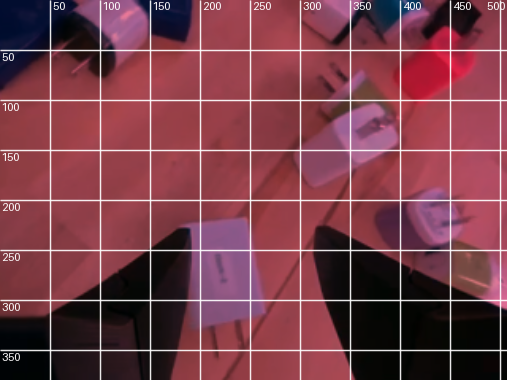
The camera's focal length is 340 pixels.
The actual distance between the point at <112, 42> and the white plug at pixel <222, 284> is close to 130 mm.
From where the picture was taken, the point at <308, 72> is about 244 mm away.
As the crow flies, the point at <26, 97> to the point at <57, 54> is 31 mm.
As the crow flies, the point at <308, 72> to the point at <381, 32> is 85 mm.
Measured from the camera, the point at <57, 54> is 180 mm away.
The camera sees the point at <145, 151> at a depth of 185 mm.
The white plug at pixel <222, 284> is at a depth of 162 mm.
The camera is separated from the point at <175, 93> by 201 mm.
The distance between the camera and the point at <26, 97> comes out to 168 mm.
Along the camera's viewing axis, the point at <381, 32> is 281 mm out.
